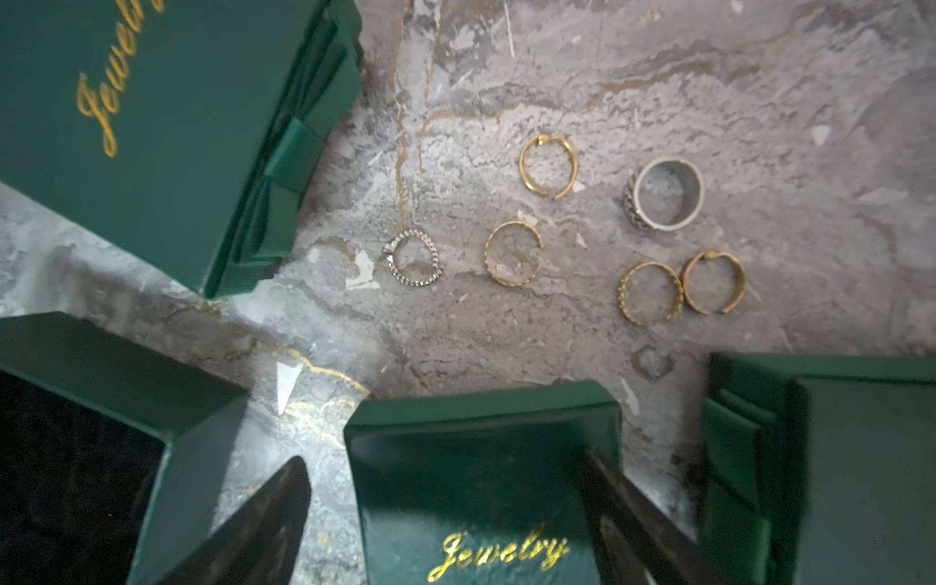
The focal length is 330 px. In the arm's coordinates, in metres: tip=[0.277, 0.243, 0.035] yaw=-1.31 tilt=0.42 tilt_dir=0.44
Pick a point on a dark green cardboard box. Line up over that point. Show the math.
Dark green cardboard box: at (466, 466)
Going straight down, the gripper lands at: (451, 475)
Offset right in the image ≈ 0.005 m
Offset up in the image ≈ 0.003 m
Image right, in the arm's axes = (cos(yaw), sin(yaw)) = (cos(-1.31), sin(-1.31)) = (0.258, -0.966)
Image up, in the arm's axes = (-sin(yaw), cos(yaw)) = (0.966, 0.258)
Move = offset right × image right + offset up × image up = 0.005 × (0.258, -0.966) + 0.003 × (0.966, 0.258) = (0.004, -0.004) m
Target = tip + move = (0.277, 0.243) + (0.004, -0.004) = (0.281, 0.239) m
Length of the move = √(0.004² + (-0.004)²) = 0.006 m
Lined up already (within 0.02 m)? 0.006 < 0.02, so yes
